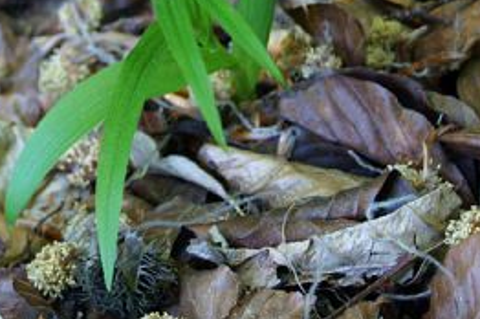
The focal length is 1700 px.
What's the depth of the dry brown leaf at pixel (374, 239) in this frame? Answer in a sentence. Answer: In camera coordinates, the dry brown leaf at pixel (374, 239) has a depth of 56.3 cm.
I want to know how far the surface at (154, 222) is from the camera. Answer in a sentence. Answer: The camera is separated from the surface at (154, 222) by 60.2 cm.
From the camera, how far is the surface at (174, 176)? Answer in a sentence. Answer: The distance from the camera to the surface at (174, 176) comes out to 63.5 cm.
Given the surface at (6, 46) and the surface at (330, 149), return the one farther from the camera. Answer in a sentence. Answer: Ranking the surface at (6, 46) and the surface at (330, 149) by depth, the farther comes out as the surface at (6, 46).
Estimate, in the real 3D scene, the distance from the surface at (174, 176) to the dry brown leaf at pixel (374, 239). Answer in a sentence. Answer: The distance from the surface at (174, 176) to the dry brown leaf at pixel (374, 239) is 9.7 cm.
